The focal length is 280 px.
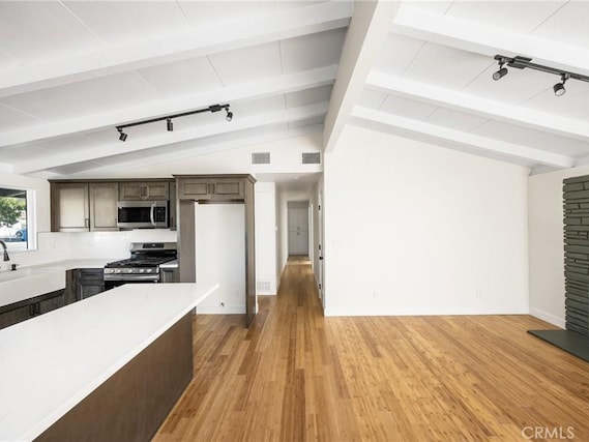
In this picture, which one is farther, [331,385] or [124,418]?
[331,385]

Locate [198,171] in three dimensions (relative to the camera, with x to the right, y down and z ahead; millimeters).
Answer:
(-1625, -837, 4746)

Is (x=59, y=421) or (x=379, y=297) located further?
(x=379, y=297)

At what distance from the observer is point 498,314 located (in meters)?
4.33

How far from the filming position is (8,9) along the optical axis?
1.59m

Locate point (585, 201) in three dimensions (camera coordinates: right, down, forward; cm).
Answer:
(360, -24, 344)

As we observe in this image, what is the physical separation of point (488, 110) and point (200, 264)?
4339mm

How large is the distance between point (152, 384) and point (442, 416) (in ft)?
7.06

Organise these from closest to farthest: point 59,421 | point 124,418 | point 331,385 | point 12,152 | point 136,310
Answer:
1. point 59,421
2. point 124,418
3. point 136,310
4. point 331,385
5. point 12,152

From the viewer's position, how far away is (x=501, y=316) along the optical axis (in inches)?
168

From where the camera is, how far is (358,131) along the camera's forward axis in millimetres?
4429

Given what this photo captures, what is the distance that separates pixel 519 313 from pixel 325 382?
365 centimetres

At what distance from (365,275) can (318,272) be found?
1.85m

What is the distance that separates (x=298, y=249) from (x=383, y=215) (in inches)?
315

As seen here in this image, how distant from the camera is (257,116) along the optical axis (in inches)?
150

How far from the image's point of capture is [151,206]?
4.30 m

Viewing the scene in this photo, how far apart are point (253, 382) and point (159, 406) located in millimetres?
827

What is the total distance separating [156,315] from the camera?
182cm

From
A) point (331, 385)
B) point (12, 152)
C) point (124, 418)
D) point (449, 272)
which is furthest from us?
point (449, 272)

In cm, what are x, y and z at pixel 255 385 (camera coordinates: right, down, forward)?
(-36, 150, 255)

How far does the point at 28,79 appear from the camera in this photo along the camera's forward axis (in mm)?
2048

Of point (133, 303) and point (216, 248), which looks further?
point (216, 248)

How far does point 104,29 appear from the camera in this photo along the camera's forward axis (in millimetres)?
1888
